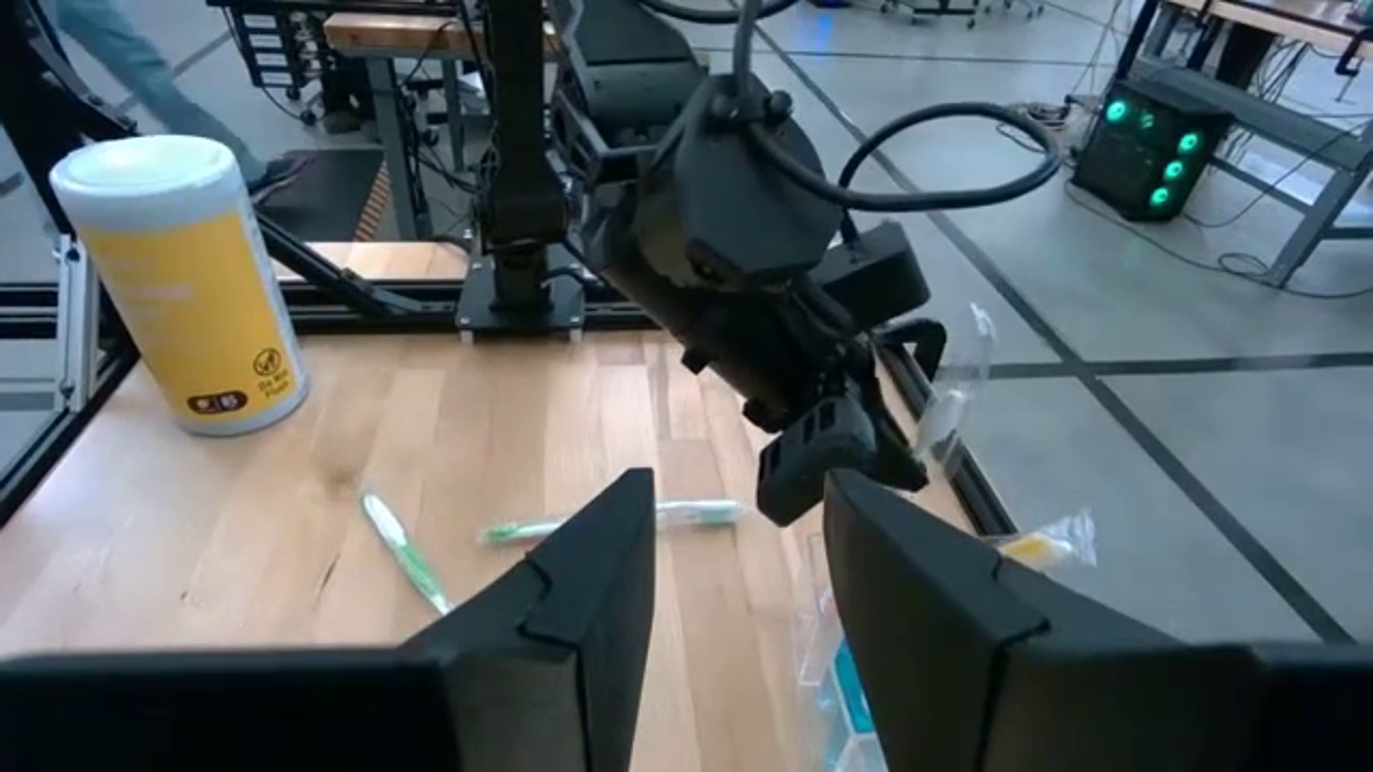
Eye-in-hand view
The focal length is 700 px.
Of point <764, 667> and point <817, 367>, point <764, 667> is lower.
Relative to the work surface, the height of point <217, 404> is 3.5 centimeters.
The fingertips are 33.2 centimeters off the work surface.
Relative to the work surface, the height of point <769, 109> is 33.6 centimeters.
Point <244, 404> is 3.0 centimeters above the work surface.
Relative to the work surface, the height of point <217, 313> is 11.4 centimeters.
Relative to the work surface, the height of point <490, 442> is 0.0 centimeters.
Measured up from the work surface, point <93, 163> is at 21.4 centimeters.
